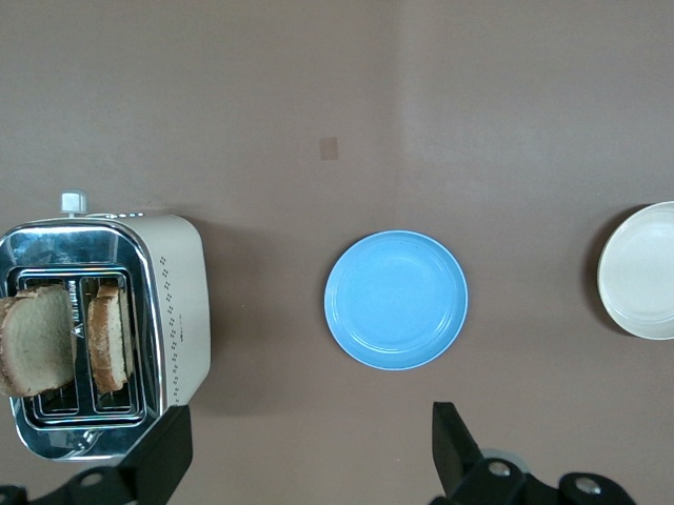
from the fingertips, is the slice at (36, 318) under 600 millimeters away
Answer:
yep
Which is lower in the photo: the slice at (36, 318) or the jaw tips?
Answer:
the jaw tips
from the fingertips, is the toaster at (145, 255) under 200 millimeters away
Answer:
nope
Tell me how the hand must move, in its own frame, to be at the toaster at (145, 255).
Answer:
left: 177 millimeters, then up: 44 millimeters, then forward: 230 millimeters
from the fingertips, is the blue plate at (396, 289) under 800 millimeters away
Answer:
yep
